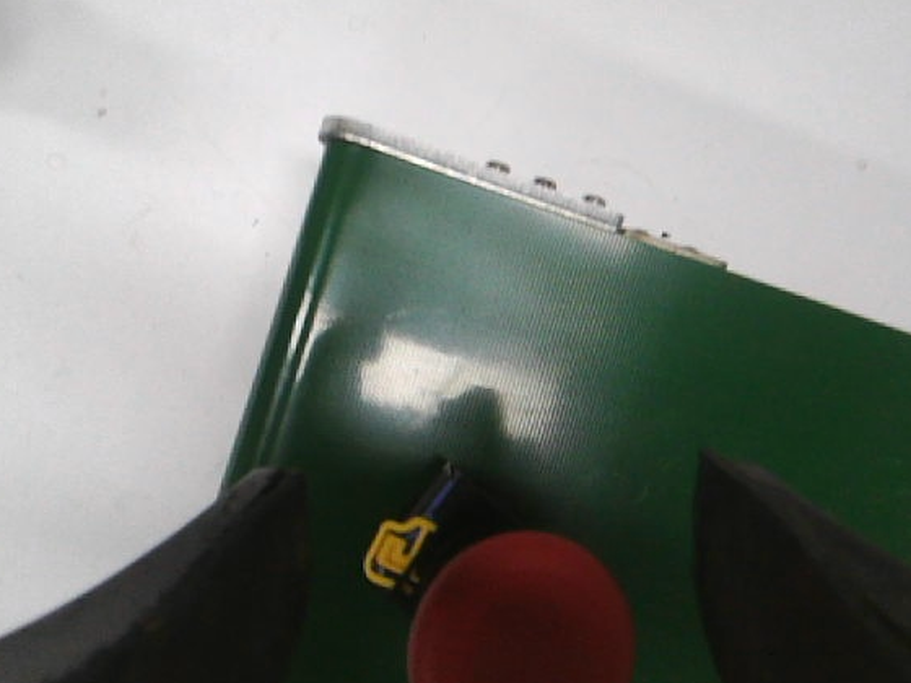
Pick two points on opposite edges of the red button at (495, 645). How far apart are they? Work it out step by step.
Physical size ≈ 4.1 cm
Edges: (409, 645), (633, 645)
Size in pixels = 633 - 409 = 224 px
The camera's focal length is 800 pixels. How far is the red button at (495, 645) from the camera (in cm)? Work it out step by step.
Distance = focal length × physical size / size in pixels = 800 × 4.1 / 224 = 14.6 cm
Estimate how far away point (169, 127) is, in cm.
25.3
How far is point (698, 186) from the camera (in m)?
0.289
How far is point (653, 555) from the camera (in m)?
0.214
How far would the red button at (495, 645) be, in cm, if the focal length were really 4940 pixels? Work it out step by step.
Distance = focal length × physical size / size in pixels = 4940 × 4.1 / 224 = 90.4 cm
